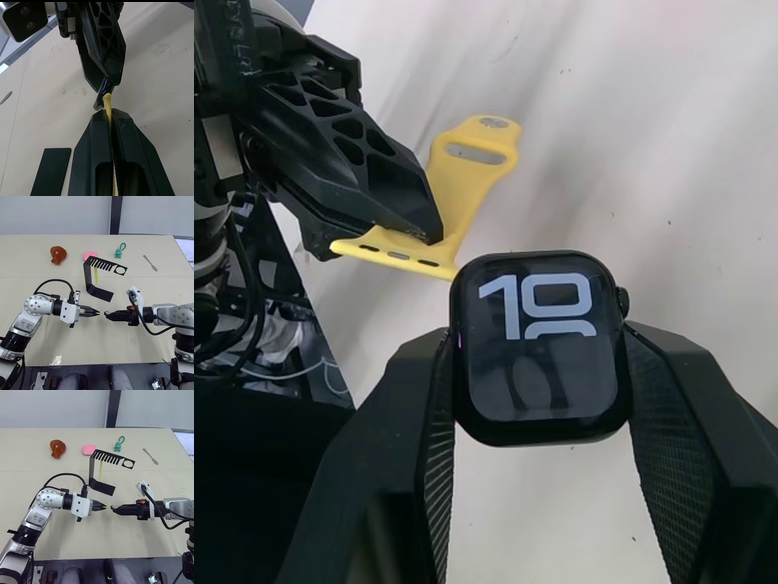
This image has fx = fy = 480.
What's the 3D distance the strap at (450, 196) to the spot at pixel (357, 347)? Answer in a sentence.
Going straight from the strap at (450, 196) to the spot at pixel (357, 347) covers 0.195 m.

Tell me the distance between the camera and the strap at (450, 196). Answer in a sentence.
Along the camera's viewing axis, the strap at (450, 196) is 0.136 m out.

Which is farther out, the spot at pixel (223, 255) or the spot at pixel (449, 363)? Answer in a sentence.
Between the spot at pixel (223, 255) and the spot at pixel (449, 363), the one lying at greater depth is the spot at pixel (223, 255).

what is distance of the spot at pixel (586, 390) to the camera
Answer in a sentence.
In camera coordinates, the spot at pixel (586, 390) has a depth of 0.087 m.

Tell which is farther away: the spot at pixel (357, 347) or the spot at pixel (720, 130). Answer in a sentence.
Of the spot at pixel (357, 347) and the spot at pixel (720, 130), the one sitting further away is the spot at pixel (357, 347).

